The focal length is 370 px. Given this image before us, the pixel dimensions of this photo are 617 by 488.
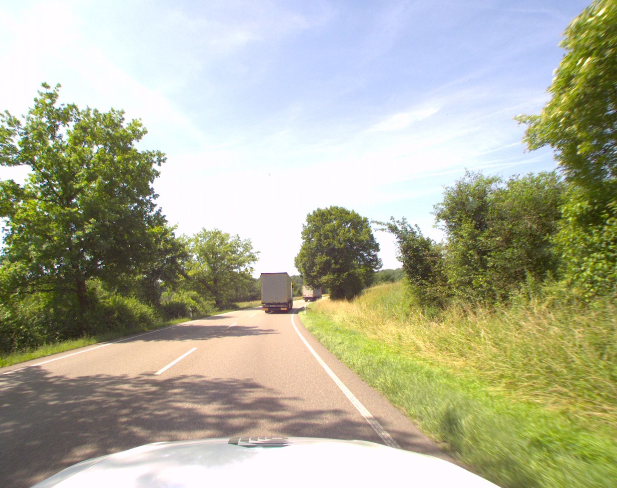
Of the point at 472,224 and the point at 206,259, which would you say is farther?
the point at 206,259

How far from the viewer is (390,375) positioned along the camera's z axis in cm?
630

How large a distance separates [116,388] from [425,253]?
482 inches

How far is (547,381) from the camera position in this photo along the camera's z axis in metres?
5.49

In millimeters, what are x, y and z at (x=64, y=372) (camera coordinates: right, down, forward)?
(-5375, 2747, 7088)

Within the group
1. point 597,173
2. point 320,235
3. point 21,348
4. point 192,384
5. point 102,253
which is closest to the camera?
point 192,384

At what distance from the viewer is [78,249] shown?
46.1 feet

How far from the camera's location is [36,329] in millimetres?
11521

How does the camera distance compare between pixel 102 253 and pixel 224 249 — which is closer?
pixel 102 253

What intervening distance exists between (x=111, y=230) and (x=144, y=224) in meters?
1.71

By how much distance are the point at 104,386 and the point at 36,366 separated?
137 inches

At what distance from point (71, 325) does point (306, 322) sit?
1190cm

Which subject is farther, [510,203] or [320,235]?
[320,235]

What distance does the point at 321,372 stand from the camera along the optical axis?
7.51m

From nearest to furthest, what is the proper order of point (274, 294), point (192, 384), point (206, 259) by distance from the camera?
1. point (192, 384)
2. point (274, 294)
3. point (206, 259)

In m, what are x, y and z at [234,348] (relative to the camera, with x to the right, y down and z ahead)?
(-2.35, 3.21, 11.04)

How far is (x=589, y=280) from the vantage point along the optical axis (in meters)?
8.12

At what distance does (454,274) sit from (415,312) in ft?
12.9

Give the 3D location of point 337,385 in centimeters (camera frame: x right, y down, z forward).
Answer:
(49, 243, 629)

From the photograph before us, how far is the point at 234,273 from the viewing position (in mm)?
54759

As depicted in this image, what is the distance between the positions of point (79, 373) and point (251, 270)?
48.6m

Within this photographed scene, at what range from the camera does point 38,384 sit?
6003 millimetres

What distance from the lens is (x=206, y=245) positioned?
47.9 meters
